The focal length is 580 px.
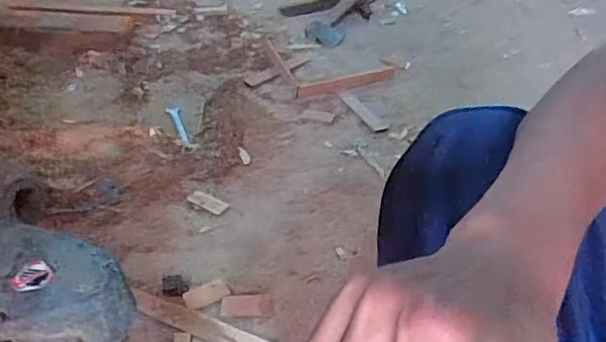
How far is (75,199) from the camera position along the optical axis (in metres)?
1.091

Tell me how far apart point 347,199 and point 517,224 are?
2.871ft

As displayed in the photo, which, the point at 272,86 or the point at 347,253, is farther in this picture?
the point at 272,86

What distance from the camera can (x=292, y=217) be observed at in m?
1.103

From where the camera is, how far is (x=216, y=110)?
1.374 metres

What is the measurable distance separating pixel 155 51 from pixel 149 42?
0.178 ft

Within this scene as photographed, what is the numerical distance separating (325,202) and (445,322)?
0.954 meters

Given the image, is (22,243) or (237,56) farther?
(237,56)

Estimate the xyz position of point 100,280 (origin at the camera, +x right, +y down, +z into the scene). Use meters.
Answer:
(-0.121, 0.065, 0.346)

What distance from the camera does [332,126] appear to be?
1.355 metres

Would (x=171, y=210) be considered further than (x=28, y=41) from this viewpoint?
No

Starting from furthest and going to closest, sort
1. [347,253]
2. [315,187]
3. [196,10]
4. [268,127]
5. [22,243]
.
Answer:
1. [196,10]
2. [268,127]
3. [315,187]
4. [347,253]
5. [22,243]

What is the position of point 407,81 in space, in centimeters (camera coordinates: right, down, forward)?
(27.6, -23.7, 153.4)

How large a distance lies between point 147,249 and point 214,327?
0.719ft

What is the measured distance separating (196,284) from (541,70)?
4.006 feet

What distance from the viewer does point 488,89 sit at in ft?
5.259

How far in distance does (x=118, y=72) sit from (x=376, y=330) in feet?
4.452

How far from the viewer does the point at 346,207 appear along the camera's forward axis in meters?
1.130

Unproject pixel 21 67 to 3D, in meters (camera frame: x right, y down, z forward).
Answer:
(-0.700, -0.256, 1.439)

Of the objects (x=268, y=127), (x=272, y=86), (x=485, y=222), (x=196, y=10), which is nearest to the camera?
(x=485, y=222)

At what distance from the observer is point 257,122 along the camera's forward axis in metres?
1.347

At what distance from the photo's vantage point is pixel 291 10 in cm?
188.0

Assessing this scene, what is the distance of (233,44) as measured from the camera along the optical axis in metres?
1.653
